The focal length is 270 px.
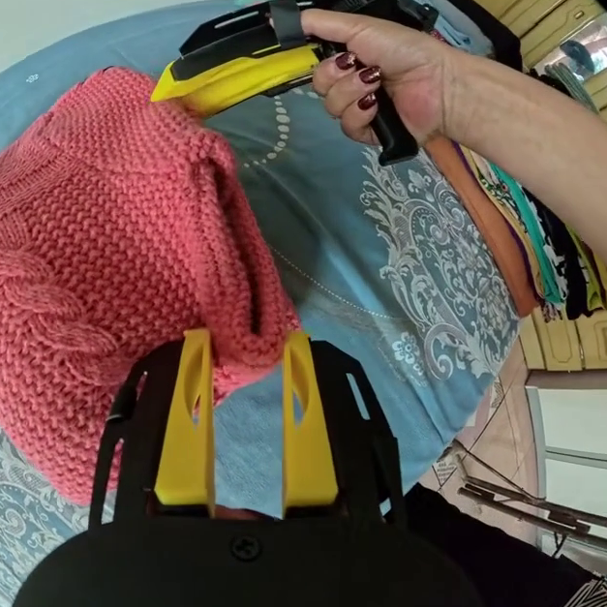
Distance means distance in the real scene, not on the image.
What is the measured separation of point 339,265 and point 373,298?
53 mm

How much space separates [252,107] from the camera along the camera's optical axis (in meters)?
0.317

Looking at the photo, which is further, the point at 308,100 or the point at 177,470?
the point at 308,100

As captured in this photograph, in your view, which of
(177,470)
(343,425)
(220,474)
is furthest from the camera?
(220,474)

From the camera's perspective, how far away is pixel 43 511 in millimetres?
127

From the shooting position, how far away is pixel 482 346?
366 millimetres

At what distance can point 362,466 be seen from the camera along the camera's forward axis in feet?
0.221

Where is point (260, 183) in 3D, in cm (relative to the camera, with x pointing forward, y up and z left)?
(29.1, 13.6, 4.3)

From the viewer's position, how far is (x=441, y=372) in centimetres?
32.5

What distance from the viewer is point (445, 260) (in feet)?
1.221

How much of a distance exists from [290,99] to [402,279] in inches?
11.76

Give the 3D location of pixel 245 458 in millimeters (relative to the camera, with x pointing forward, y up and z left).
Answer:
(220, -143, 49)

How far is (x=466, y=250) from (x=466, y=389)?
0.209 metres

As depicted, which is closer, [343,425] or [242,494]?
[343,425]

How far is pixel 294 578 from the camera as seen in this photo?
0.035m

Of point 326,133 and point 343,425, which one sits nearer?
point 343,425

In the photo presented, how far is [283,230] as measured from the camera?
0.287 m

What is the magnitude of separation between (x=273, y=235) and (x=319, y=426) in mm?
233

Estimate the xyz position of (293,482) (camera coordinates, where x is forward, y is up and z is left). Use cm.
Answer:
(6.1, -4.6, 0.1)

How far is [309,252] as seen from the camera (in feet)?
0.960

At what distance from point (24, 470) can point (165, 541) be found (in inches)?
10.95

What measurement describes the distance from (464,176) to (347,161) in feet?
0.694

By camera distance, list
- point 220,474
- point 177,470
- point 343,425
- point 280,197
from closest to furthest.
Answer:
point 177,470 → point 343,425 → point 220,474 → point 280,197
